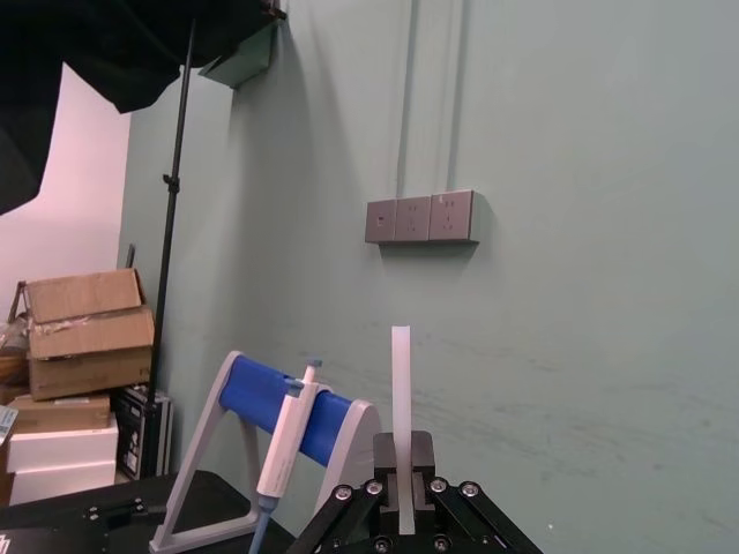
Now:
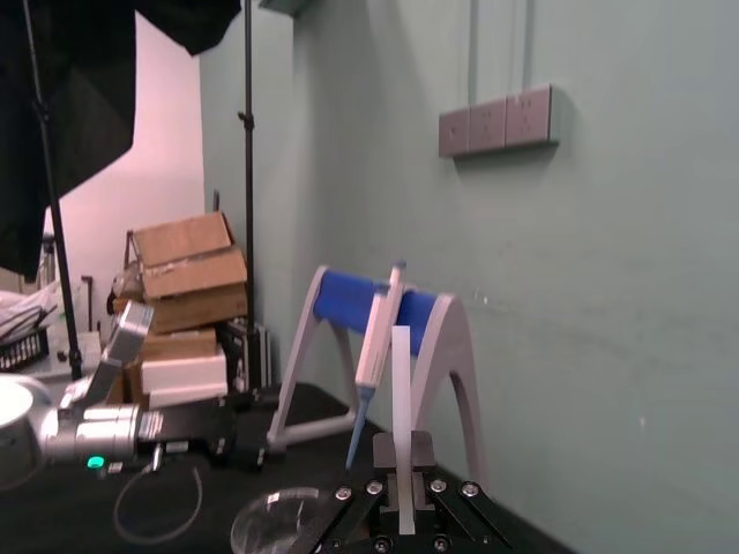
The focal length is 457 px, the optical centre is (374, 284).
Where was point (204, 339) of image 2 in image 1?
[95, 409]
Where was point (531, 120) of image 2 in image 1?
[453, 219]
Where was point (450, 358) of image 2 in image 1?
[360, 468]
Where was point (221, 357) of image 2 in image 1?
[112, 429]
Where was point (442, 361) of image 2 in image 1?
[353, 474]
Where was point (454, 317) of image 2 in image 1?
[368, 424]
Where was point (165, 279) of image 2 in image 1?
[57, 338]
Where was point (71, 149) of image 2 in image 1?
out of view
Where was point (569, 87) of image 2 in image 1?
[490, 193]
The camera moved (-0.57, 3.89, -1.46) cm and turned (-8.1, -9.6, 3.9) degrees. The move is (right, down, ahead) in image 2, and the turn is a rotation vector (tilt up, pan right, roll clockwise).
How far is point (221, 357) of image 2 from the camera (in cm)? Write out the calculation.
In image 1: (112, 429)
Lens distortion: small
Corrected for the turn = (112, 429) rotated by (8.1, 9.6, -3.9) degrees = (220, 366)
Shift in y = 366 - 357 = 9 px, too small to triangulate
Depth ≈ 177.5 cm
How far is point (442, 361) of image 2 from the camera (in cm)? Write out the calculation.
In image 1: (353, 474)
Lens distortion: small
Corrected for the turn = (353, 474) rotated by (8.1, 9.6, -3.9) degrees = (440, 402)
Shift in y = 402 - 361 = 41 px
Pixels from centre = 402 - 284 = 118 px
Depth = (focal length · move down - pixels from centre · move ahead) / shift = (457 · 3.89 - 118 · (-1.46)) / 41 = (1777.73 - (-172.28)) / 41 = 1950.01 / 41 = 47.6 cm
